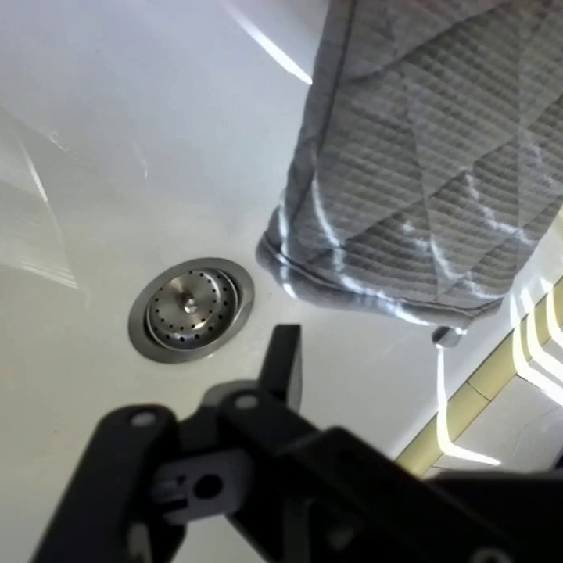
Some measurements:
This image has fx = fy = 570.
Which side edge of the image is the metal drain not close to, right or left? right
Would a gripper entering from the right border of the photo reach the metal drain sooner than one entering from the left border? no
